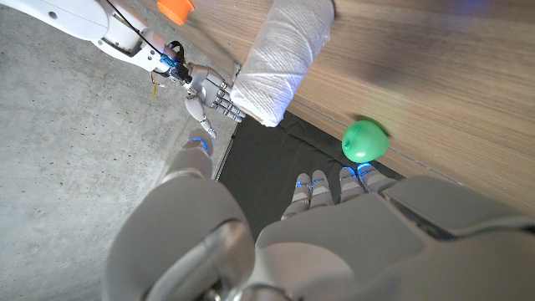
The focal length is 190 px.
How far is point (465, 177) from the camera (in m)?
0.300
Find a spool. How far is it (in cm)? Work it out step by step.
Position in the image: (292, 38)
Edges: (255, 40), (308, 68)
Apparent span = sqrt((308 - 255)^2 + (68 - 40)^2) = 60 px
Physical span: about 4.7 cm
Depth = focal length * physical span / apparent span = 190 * 4.7 / 60 = 14.9 cm
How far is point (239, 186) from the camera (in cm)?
118.5
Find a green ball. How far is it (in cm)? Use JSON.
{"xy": [364, 140], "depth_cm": 31.5}
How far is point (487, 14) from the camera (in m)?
0.094
